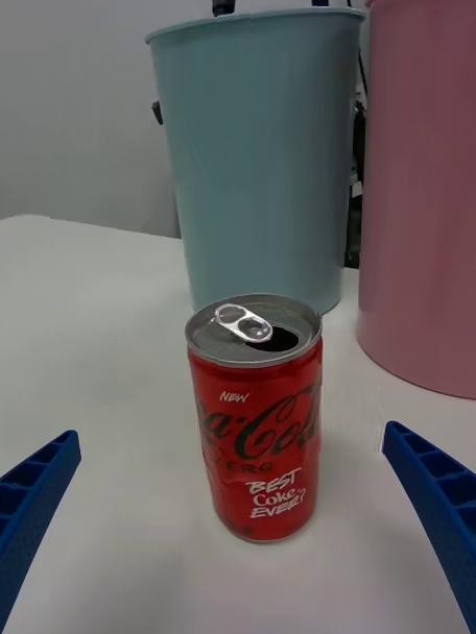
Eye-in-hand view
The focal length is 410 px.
Is the light blue bin seen at (259, 152) nearer than 20 inches to the camera or not? Yes or no? -> yes
What depth would a depth sensor at the camera report for the pink bin seen at (427, 185), in inches? Leave out the unit. -> 8.6
Measure the pink bin seen at (427, 185) to the light blue bin seen at (259, 152), straight line. I need it in inches. Leave out the unit. -> 4.6
Given the spot at (115, 14) and the can seen at (255, 419), return the one farther from the camera. -> spot at (115, 14)
Which of the spot at (329, 242) and the spot at (139, 453) is at the front, depth-wise? -> spot at (139, 453)
